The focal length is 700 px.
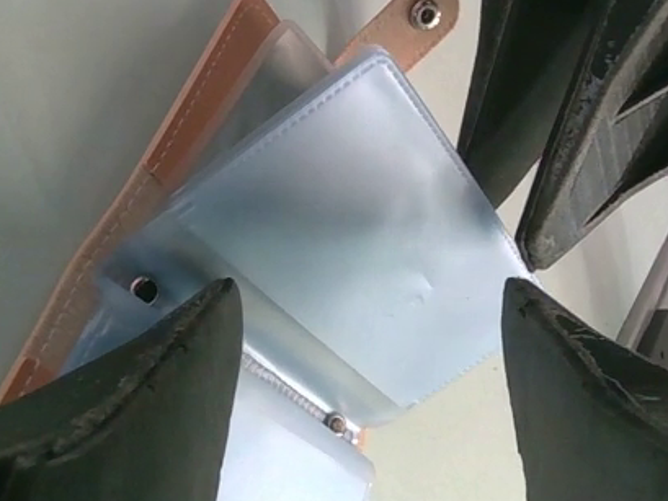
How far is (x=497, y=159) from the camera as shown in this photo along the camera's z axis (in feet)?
0.549

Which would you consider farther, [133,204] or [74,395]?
[133,204]

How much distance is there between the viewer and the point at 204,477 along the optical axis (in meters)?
0.119

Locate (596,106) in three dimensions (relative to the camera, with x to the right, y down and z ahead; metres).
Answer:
(0.054, -0.029, 0.139)

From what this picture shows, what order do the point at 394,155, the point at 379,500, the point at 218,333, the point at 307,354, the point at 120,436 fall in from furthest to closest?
1. the point at 379,500
2. the point at 307,354
3. the point at 394,155
4. the point at 218,333
5. the point at 120,436

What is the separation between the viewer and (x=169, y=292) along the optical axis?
15.3 cm

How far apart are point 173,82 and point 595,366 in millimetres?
113

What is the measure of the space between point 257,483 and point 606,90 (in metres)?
0.114

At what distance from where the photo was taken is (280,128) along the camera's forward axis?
14.2cm

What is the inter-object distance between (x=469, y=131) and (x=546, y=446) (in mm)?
77

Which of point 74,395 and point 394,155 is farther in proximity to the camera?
point 394,155

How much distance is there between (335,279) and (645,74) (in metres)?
0.082

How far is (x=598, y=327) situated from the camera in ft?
1.303

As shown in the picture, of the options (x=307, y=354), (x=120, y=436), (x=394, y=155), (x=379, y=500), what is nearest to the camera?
(x=120, y=436)

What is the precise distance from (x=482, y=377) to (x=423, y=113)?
15.7 cm

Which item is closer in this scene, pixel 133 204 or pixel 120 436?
pixel 120 436

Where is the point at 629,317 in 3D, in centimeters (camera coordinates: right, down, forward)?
(19.7, 4.4, 45.8)

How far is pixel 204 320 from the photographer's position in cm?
12.1

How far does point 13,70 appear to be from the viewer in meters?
0.132

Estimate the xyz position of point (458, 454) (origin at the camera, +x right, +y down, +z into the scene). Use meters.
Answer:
(0.045, 0.073, 0.255)

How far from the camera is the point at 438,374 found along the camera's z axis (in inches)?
7.41

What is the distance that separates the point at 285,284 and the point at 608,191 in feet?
0.253

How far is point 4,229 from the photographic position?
12.9cm
